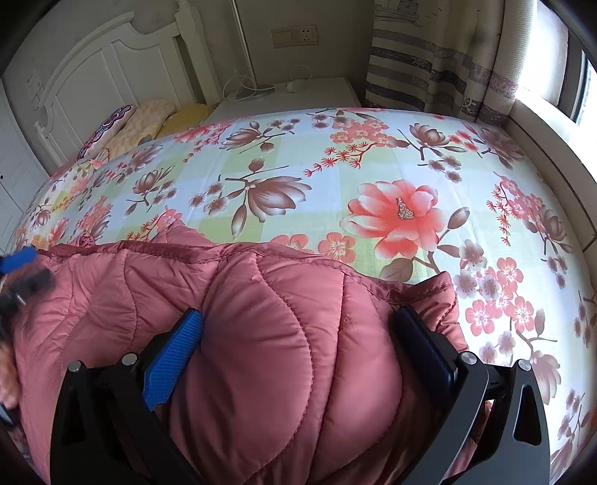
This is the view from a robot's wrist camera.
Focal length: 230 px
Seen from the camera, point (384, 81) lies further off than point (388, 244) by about 35.5 cm.
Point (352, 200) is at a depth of 17.7 cm.
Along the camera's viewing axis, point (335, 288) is 11.0 cm out.
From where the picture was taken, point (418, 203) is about 16.7 cm away.
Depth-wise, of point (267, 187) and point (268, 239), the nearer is point (268, 239).
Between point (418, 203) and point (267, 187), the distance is 12.9 cm.
